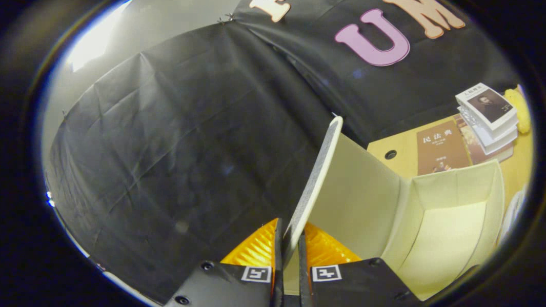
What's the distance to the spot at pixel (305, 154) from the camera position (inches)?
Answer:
32.4 in
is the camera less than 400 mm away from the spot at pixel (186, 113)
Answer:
no
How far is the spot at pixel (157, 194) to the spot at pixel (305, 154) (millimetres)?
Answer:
712 mm
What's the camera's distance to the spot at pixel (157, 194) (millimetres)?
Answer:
535 mm
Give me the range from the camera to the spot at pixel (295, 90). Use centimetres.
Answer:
87.6 cm
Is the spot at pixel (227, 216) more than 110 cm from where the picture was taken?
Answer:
no
